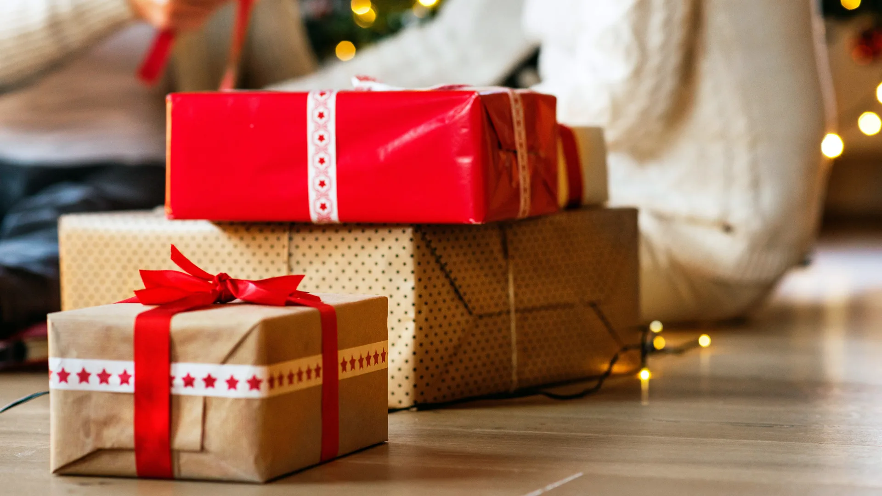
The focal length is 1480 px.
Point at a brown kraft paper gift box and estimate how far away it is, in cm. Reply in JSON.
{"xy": [417, 287], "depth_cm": 108.5}
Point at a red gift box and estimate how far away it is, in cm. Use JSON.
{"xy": [362, 155], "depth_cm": 104.9}
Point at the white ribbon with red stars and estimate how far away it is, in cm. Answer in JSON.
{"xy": [216, 375], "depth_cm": 88.1}
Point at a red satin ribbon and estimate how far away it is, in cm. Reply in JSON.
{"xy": [160, 357], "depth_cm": 88.8}
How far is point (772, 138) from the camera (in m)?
1.395
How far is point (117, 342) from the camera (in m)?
0.893
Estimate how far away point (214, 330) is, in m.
0.882
